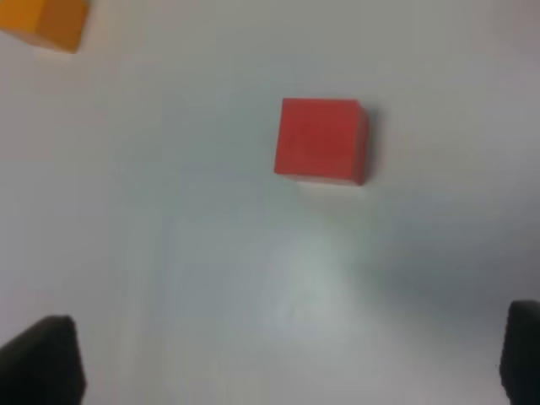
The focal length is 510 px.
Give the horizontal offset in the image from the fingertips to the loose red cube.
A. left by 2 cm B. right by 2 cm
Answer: B.
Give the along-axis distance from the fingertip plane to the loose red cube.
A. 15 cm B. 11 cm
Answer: A.
